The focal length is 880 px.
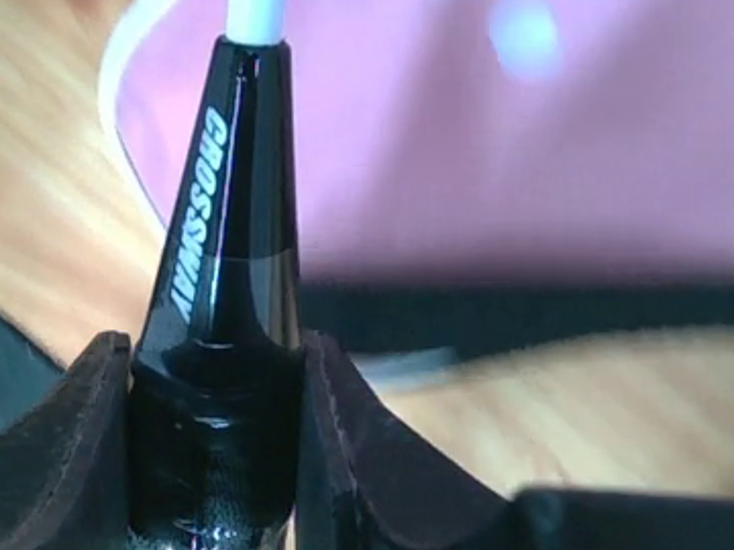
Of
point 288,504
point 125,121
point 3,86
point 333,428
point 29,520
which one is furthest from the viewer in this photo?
point 3,86

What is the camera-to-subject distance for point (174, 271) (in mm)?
114

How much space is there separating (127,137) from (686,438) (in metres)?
0.14

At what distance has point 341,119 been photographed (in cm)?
16.4

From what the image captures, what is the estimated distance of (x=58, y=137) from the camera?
23.2 centimetres

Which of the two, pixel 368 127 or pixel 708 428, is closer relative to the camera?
pixel 368 127

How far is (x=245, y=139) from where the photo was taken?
0.345 feet

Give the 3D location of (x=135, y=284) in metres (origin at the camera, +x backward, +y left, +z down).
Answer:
(-0.246, 0.067, 0.003)

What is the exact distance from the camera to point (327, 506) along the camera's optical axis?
0.263 feet

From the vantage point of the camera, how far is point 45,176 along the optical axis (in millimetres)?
240

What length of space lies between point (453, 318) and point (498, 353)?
0.037 feet

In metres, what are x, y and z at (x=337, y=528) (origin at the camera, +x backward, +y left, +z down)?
(-0.071, 0.003, 0.020)

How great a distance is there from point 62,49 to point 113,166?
3.4 centimetres

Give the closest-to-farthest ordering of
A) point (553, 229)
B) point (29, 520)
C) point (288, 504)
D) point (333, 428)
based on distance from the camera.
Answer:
point (29, 520), point (333, 428), point (288, 504), point (553, 229)

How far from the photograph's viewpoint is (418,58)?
6.04 inches

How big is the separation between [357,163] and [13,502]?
0.11 m

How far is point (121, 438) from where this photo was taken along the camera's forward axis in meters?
0.11

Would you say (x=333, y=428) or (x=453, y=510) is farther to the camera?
(x=333, y=428)

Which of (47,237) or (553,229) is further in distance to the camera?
(47,237)

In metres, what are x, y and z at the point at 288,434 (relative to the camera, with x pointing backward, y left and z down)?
(-0.123, 0.011, 0.022)

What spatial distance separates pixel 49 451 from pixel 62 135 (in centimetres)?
16.4

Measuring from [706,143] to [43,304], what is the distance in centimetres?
19.5

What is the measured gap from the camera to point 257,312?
114 millimetres
